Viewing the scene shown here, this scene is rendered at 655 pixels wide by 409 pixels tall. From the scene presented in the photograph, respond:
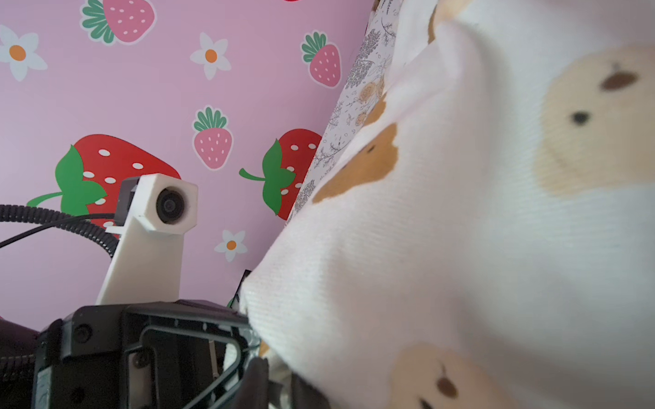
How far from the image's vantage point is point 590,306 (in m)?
0.074

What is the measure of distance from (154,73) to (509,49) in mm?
494

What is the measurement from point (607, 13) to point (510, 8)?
0.072ft

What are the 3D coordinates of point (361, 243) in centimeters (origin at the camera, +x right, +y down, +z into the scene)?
(0.8, 1.0, 8.7)

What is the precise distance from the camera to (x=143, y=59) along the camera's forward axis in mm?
429

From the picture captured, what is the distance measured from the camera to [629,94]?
72mm

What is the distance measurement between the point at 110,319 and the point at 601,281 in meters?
0.162

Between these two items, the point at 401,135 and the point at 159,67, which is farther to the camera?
the point at 159,67

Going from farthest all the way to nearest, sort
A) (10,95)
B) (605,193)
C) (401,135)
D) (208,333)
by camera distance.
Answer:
(10,95), (208,333), (401,135), (605,193)

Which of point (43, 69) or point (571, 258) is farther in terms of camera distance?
point (43, 69)

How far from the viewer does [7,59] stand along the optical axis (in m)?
0.353

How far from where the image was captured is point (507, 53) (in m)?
0.094

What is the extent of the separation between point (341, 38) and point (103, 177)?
460mm

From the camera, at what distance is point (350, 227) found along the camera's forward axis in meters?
0.090

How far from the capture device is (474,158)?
90mm

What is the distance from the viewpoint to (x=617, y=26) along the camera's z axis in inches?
3.13

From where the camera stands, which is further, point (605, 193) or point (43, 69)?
point (43, 69)

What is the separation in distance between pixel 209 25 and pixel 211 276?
0.409 m

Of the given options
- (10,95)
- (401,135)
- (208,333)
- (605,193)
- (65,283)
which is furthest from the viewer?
(65,283)

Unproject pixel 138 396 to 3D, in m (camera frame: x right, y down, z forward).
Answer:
(-0.081, 0.077, 0.121)

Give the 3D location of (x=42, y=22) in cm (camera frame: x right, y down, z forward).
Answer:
(-38.9, -23.3, 36.1)

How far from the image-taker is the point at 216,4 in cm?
45.6
